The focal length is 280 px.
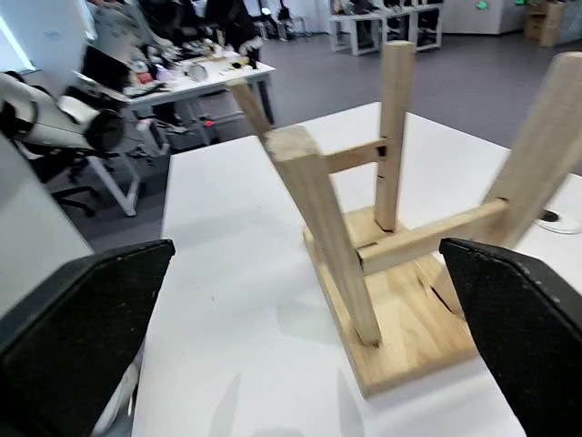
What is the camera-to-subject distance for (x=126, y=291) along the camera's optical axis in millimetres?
74

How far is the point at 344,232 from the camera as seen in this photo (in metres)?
0.155

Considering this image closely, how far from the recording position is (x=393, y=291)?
297 mm

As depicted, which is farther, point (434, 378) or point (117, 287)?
point (434, 378)

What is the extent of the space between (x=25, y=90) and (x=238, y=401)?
1.381ft

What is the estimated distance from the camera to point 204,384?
283mm

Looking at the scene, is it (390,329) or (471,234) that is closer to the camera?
(471,234)

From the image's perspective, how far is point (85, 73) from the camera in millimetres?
370

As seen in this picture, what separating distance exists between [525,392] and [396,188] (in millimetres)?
290

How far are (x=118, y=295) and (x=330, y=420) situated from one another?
0.233 metres

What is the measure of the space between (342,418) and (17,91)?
1.586ft

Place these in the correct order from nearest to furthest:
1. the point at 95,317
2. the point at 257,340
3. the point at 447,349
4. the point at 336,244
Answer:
the point at 95,317, the point at 336,244, the point at 447,349, the point at 257,340

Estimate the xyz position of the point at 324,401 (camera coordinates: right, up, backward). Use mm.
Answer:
(20, -153, -250)

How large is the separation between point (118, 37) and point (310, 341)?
46.1 cm

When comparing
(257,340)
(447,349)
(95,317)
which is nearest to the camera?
(95,317)

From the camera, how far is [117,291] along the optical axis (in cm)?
7.0

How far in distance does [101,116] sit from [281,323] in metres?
0.378

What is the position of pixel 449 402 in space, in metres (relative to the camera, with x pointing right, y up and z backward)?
(0.122, -0.142, -0.230)

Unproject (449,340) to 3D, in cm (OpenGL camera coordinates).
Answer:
(13.2, -9.7, -24.9)

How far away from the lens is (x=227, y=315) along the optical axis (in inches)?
13.49

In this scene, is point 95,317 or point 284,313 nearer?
point 95,317

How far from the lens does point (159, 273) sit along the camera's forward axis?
0.090 meters

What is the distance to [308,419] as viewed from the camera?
24.2 cm
